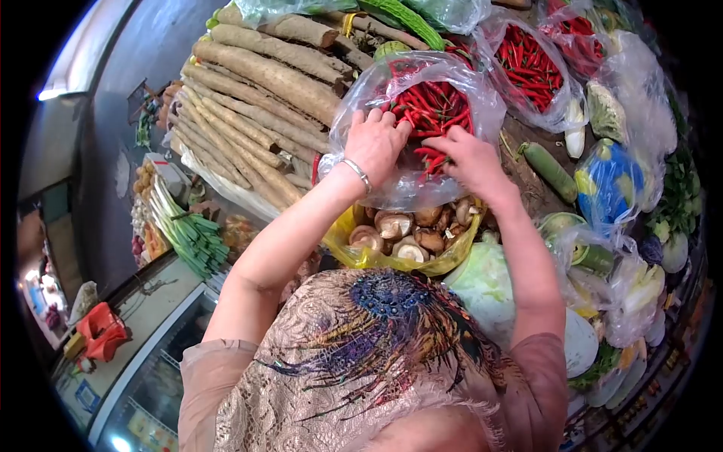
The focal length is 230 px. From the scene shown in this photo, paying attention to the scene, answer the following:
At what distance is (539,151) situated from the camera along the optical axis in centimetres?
38.4

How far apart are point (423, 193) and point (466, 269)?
16.4cm

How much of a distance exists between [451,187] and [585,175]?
38.2 centimetres

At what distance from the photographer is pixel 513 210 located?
0.271m

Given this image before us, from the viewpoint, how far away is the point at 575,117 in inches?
13.48

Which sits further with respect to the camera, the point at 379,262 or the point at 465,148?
the point at 379,262

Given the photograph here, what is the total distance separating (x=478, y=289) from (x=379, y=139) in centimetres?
30.5

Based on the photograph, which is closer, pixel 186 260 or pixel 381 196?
pixel 381 196

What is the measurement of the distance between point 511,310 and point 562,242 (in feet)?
0.591

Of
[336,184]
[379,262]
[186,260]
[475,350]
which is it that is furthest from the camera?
[186,260]

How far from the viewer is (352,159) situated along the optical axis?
0.947 feet

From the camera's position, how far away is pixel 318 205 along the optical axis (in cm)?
27.9

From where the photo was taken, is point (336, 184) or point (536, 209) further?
point (536, 209)

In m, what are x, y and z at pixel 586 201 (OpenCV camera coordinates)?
(0.514, -0.059, 0.365)

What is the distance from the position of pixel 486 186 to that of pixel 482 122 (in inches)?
4.59

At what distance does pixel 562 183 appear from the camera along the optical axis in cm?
38.3

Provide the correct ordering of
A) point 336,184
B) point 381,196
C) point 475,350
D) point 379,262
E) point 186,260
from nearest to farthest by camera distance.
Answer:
point 475,350 < point 336,184 < point 381,196 < point 379,262 < point 186,260

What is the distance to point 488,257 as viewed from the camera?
1.266 ft

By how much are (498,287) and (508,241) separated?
0.108m

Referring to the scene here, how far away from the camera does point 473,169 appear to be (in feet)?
0.954

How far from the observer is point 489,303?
0.364 meters

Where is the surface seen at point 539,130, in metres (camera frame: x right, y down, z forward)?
(0.402, -0.228, 0.407)

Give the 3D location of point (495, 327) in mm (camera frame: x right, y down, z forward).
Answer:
(247, 198, 377)
